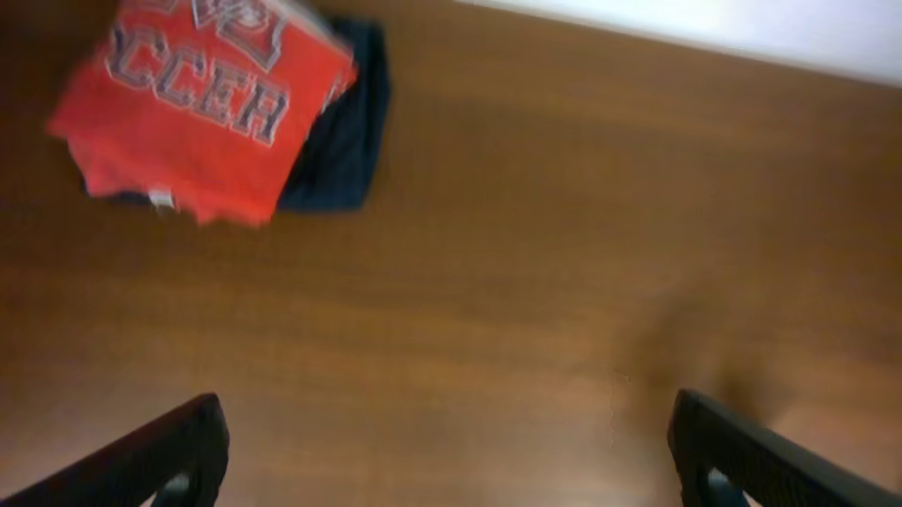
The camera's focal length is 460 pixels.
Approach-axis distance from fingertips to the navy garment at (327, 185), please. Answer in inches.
15.9 inches.
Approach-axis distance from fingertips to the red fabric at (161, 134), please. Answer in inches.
12.5 inches.
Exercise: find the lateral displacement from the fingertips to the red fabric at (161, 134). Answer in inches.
Left by 9.7 inches.
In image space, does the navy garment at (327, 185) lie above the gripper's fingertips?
Yes.
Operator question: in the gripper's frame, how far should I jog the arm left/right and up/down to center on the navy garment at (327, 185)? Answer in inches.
Left by 5.3 inches, then down by 3.0 inches.
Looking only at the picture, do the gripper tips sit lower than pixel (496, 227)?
Yes.
